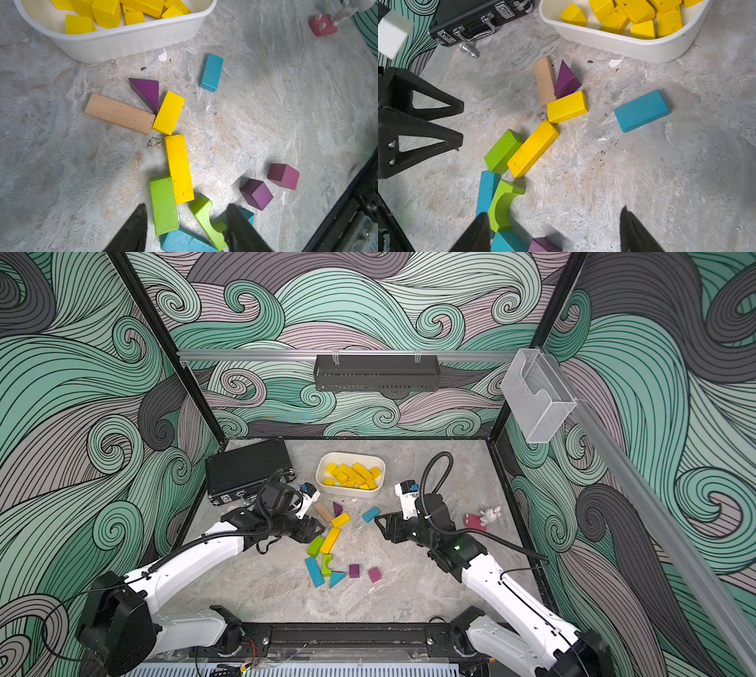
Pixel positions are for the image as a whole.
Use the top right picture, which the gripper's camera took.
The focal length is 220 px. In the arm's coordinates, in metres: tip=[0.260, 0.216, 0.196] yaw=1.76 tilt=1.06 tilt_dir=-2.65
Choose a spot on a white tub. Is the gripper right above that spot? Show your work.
White tub: at (638, 47)
Where the gripper would land: (632, 231)
Error right in the picture ≈ 0.049 m
Error up in the picture ≈ 0.180 m
Picture right, in the arm's axes = (cos(yaw), sin(yaw)) = (cos(1.76), sin(1.76)) = (-0.188, 0.982)
Picture up, in the arm's axes = (-sin(yaw), cos(yaw)) = (-0.982, -0.188)
Move = error right * picture right + error up * picture up = 0.049 * (-0.188, 0.982) + 0.180 * (-0.982, -0.188) = (-0.186, 0.014) m
Target = tip + move = (0.260, 0.216) + (-0.186, 0.014) = (0.074, 0.230) m
Length of the move = sqrt((-0.186)^2 + 0.014^2) = 0.187 m
Lined up (within 0.02 m)? 0.187 >= 0.02, so no
